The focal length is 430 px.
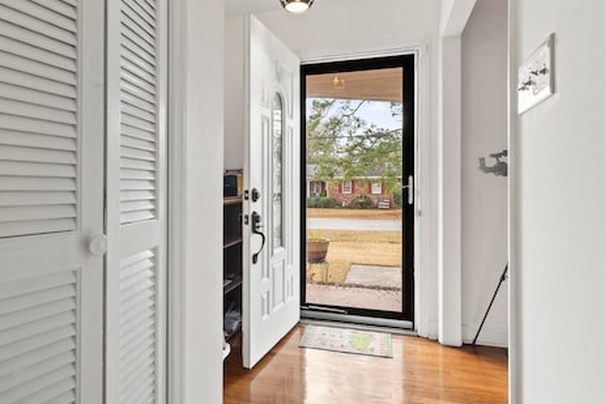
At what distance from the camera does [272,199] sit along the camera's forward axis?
9.71 feet

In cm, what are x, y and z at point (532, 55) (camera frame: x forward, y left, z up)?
(113, -57, 37)

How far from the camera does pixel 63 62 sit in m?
0.81

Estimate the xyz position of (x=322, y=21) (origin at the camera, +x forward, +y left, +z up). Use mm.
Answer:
(3454, -151, 1461)

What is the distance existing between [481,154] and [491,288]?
96 cm

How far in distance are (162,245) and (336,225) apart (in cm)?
251

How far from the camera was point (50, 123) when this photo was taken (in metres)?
0.79

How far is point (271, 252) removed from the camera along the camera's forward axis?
2.93 meters

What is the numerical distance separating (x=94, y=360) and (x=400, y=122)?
304cm

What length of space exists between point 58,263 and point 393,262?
10.0 ft

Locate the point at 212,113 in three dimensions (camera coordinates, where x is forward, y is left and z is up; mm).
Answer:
(1550, 336, 330)

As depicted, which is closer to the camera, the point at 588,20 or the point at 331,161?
the point at 588,20

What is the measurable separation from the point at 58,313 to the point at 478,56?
322 centimetres

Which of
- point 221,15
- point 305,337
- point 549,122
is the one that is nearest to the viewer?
point 549,122

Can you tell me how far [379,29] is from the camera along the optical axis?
11.0ft

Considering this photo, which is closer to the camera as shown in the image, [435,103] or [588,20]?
[588,20]

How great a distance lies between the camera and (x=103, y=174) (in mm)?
938

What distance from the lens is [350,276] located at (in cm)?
370

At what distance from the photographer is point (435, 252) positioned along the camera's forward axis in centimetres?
337

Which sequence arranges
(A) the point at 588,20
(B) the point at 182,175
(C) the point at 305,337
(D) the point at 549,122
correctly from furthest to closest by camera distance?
(C) the point at 305,337 → (B) the point at 182,175 → (D) the point at 549,122 → (A) the point at 588,20

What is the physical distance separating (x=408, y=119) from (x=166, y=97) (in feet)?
8.38

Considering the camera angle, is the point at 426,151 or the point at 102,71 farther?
the point at 426,151

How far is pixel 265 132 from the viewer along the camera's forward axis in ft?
9.25
